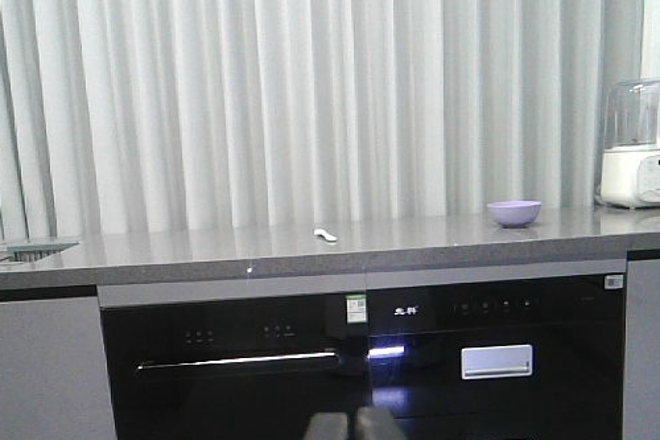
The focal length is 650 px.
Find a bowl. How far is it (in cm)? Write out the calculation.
Location: (510, 212)
Opposite edges: (491, 214), (536, 214)
Apparent size = 536 − 491 = 45 px
Actual size ≈ 10.7 cm
Distance from the camera = focal length × actual size / apparent size = 650 × 10.7 / 45 = 154.6 cm
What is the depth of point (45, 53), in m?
1.90
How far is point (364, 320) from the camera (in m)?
1.47
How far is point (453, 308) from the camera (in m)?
1.47
